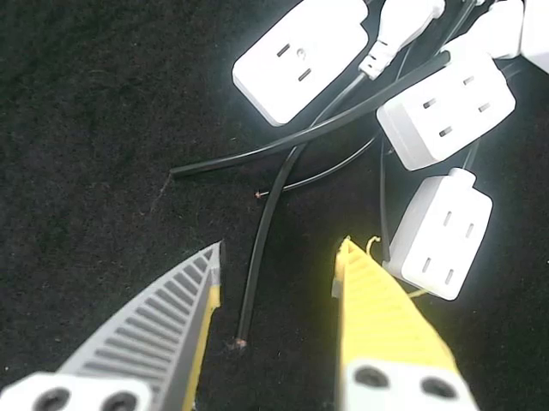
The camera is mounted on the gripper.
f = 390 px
As far as I can tell, the outlet blocks seen at (312, 47) are 143 mm from the camera.
Checking the surface at (364, 309) against the surface at (198, 81), the one with less depth is the surface at (364, 309).
From the lens, the surface at (36, 360) is about 162 mm away.
The nearer to the camera, of the surface at (433, 343) and the surface at (328, 254), is the surface at (433, 343).
The surface at (70, 258) is at a depth of 160 mm.
As the crow flies, the outlet blocks seen at (312, 47) to the surface at (328, 254) is 87 mm.
